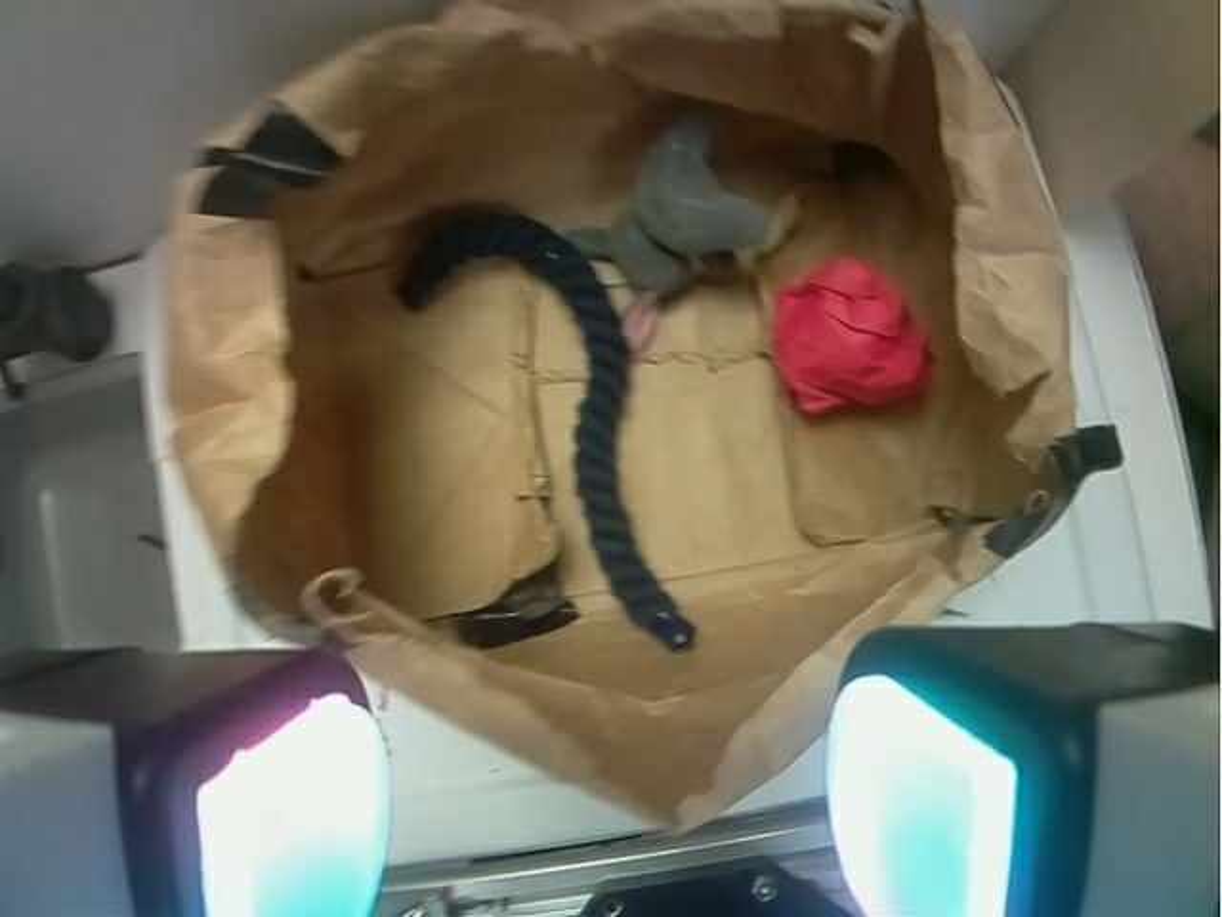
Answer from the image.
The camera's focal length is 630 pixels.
Tell me how far into the scene the paper bag at pixel 375,449 sits, measured from the camera. [centimeters] Just the number.
26.4
how wide would u say the red paper at pixel 850,344 is
[centimeters] Just the number.
4.7
Can you tell how far the red paper at pixel 850,344 is from the camera? [centimeters] Just the number.
21.7
